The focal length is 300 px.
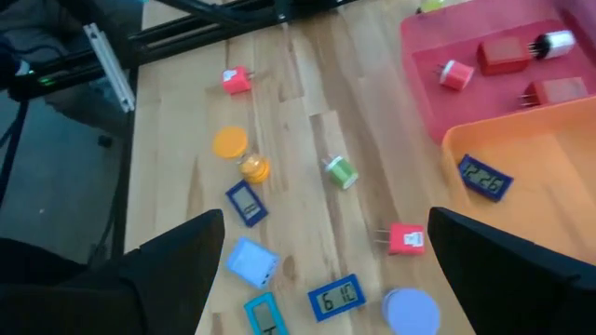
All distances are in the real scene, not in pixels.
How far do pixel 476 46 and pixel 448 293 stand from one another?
36.7 cm

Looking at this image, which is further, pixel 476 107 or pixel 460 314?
pixel 476 107

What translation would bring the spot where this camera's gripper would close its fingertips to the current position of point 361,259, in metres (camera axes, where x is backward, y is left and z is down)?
(-0.272, -0.064, 0.098)

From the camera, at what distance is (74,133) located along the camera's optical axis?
177.7 centimetres

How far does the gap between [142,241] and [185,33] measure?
407mm

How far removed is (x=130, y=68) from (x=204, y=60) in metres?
0.159

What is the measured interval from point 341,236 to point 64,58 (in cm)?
65.9

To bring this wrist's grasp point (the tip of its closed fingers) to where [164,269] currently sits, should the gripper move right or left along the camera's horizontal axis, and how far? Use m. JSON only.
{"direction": "left", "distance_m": 0.042}

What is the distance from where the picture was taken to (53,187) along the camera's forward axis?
1650mm

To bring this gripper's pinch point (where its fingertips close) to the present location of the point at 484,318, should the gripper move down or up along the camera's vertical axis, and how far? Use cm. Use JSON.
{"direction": "down", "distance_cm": 2.2}

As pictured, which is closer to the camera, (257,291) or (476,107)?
(257,291)

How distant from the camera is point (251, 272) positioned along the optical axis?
1.235 feet

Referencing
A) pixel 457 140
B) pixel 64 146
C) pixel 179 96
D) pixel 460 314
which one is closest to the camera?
pixel 460 314

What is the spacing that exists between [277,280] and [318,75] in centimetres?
32.7

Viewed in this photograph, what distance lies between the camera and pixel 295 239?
16.06 inches

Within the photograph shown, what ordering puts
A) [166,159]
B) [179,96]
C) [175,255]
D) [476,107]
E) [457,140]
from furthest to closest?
[179,96] > [166,159] > [476,107] > [457,140] > [175,255]

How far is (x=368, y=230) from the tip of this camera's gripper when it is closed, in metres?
0.301

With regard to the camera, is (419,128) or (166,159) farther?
(166,159)

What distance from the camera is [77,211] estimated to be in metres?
1.557

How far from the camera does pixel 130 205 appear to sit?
483mm

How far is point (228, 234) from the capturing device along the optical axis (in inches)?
16.92

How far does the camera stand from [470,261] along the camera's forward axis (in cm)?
8.5

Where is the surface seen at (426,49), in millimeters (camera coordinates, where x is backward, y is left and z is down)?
(-481, -197, -188)

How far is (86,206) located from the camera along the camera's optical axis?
1.559 meters

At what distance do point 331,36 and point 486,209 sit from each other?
0.371 metres

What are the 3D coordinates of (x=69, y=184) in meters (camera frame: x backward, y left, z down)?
(-1.637, 1.283, 0.096)

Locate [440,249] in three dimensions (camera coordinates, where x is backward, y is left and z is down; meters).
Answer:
(-0.100, -0.046, 0.027)
